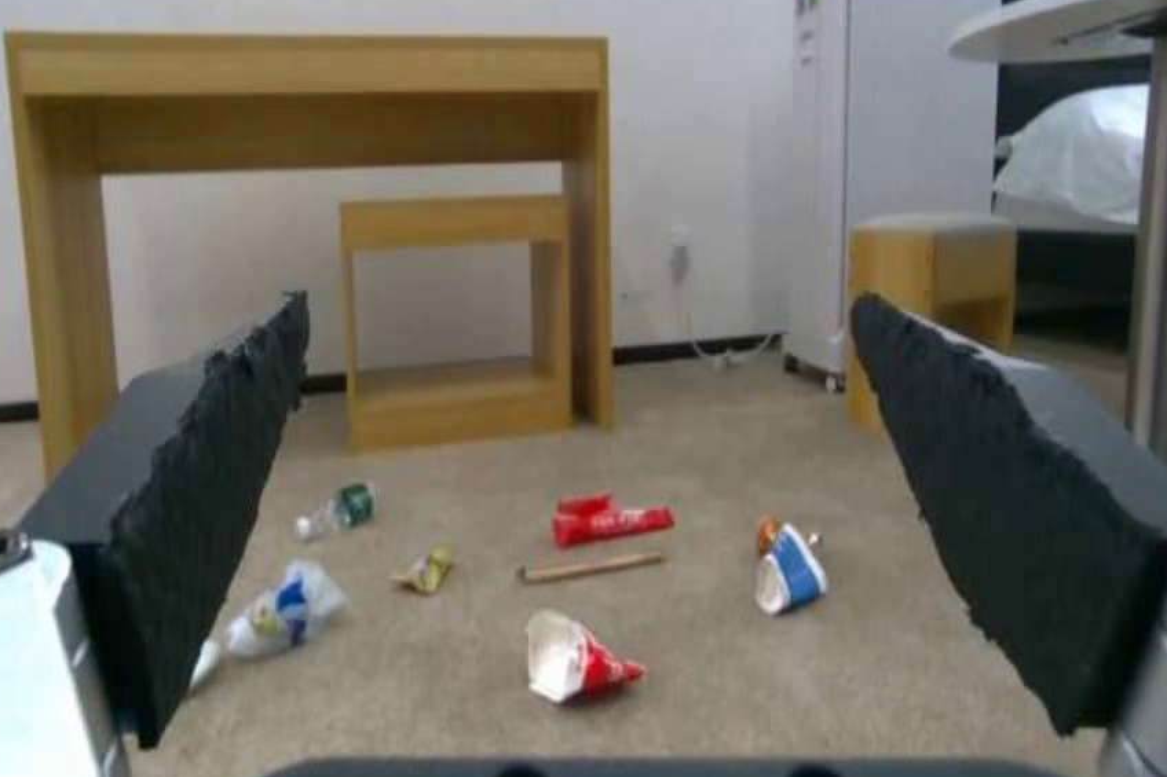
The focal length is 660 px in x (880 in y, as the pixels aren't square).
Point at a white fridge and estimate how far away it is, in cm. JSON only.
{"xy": [893, 118], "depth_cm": 198.4}
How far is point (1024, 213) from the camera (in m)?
2.585
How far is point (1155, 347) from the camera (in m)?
1.346
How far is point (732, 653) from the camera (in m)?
0.912
